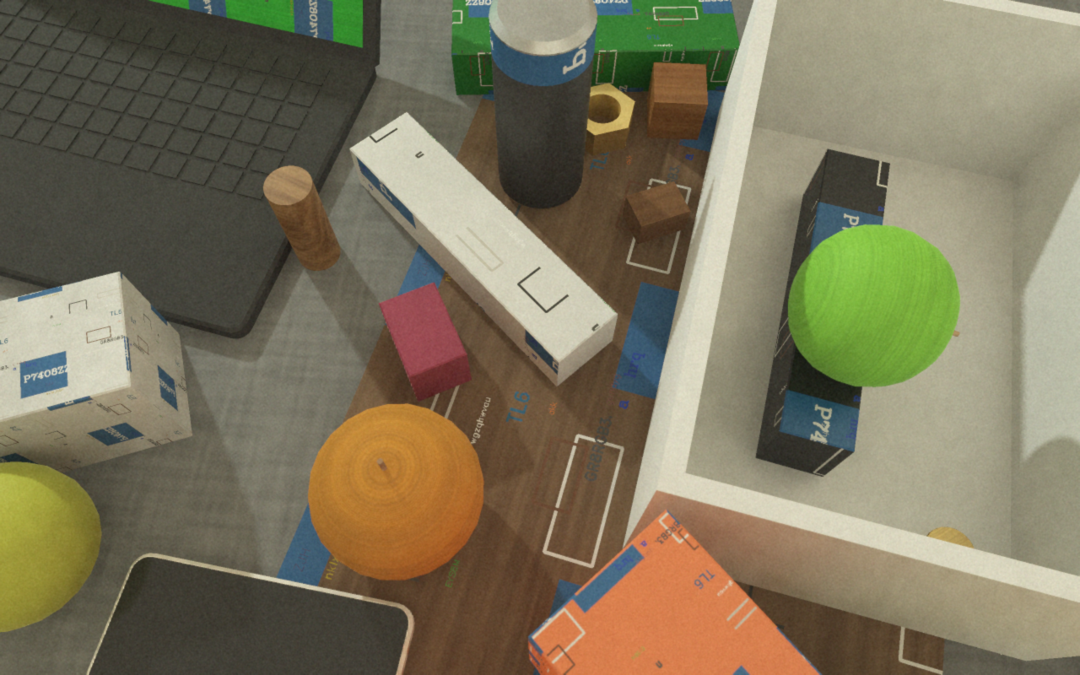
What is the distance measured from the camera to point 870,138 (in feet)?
1.621

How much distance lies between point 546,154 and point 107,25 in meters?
0.337

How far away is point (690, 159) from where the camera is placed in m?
0.503

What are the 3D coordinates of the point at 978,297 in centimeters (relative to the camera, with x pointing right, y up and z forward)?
(25.9, 2.4, 45.7)

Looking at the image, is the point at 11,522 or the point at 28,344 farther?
the point at 28,344

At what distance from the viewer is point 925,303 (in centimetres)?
32.2

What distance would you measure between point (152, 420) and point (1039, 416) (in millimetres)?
452

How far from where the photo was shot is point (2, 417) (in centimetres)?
34.6

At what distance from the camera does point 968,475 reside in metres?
0.410

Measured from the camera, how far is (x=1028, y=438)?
0.403 meters

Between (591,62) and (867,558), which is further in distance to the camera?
(591,62)

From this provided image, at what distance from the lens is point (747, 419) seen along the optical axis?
42.2 cm

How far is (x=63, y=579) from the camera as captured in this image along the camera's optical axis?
34.6cm

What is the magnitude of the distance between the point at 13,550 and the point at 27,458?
0.226 feet

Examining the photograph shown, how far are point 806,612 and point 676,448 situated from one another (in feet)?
0.499

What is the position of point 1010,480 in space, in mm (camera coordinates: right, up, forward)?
(249, -76, 409)

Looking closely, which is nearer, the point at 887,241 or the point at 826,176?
the point at 887,241
